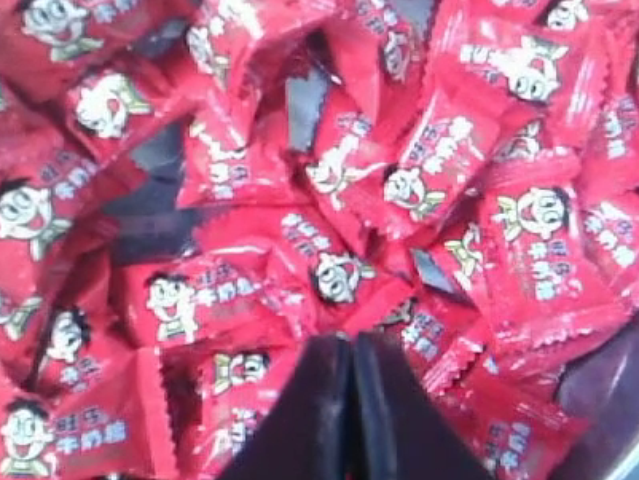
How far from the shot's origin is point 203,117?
17.6 cm

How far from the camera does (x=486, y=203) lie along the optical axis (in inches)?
7.14

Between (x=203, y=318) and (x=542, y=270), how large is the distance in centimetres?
8.0

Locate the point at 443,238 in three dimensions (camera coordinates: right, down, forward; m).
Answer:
(0.031, 0.000, 0.196)

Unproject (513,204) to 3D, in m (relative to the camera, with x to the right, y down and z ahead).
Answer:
(0.045, -0.008, 0.180)

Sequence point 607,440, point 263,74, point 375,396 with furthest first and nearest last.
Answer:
point 607,440, point 263,74, point 375,396

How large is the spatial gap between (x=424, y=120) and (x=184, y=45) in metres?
0.058

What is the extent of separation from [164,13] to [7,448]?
97 mm

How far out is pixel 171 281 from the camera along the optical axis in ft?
0.611

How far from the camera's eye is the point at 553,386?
0.202 metres

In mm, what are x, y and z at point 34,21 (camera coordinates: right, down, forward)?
(-55, -43, 154)

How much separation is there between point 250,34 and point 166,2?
0.074 ft

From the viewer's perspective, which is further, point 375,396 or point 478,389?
point 478,389

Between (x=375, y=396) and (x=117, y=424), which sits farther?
(x=117, y=424)

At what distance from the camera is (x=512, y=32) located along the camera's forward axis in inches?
6.84

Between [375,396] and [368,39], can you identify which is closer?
[375,396]

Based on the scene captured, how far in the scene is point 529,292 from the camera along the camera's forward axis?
0.603 ft

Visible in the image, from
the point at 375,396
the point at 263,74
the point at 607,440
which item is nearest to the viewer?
the point at 375,396

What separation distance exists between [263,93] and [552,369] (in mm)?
99

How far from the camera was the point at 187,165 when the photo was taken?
184mm

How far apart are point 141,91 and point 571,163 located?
101 millimetres

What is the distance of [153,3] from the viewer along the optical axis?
0.164 meters

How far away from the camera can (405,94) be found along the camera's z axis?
184 millimetres
